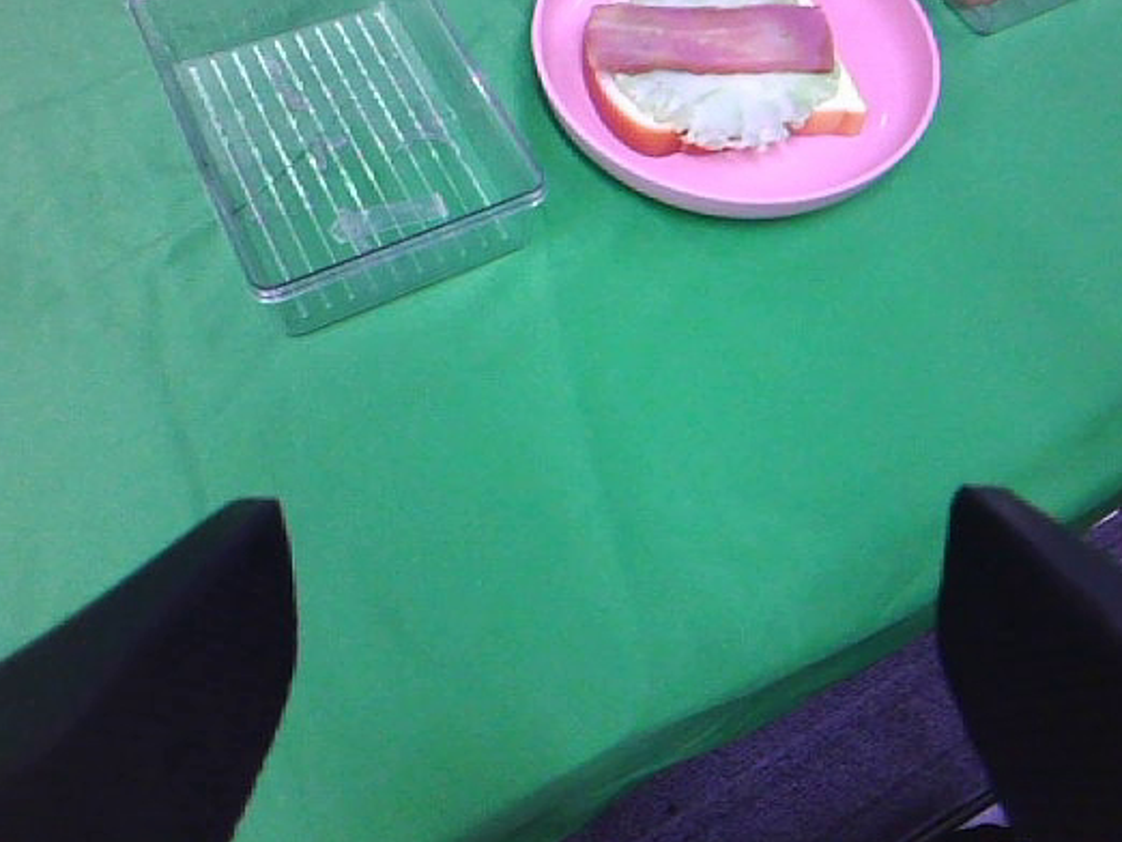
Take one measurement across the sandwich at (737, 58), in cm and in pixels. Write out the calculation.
Real size ≈ 12.7 cm
Endpoints: (588, 82), (832, 43)
Apparent size = √((832 − 588)² + (82 − 43)²) = 247 px
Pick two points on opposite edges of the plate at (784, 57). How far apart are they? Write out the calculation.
Real size ≈ 20.9 cm
Endpoints: (534, 57), (938, 57)
Apparent size = 938 − 534 = 404 px
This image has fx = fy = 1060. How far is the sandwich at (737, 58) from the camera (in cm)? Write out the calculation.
Depth = focal length × real size / apparent size = 1060 × 12.7 / 247 = 54.5 cm
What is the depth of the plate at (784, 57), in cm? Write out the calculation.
Depth = focal length × real size / apparent size = 1060 × 20.9 / 404 = 54.8 cm
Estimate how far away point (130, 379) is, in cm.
45.4
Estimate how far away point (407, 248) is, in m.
0.45
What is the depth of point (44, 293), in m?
0.47
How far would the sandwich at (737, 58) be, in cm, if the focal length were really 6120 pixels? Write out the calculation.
Depth = focal length × real size / apparent size = 6120 × 12.7 / 247 = 314.7 cm
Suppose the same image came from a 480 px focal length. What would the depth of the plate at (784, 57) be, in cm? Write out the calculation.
Depth = focal length × real size / apparent size = 480 × 20.9 / 404 = 24.8 cm
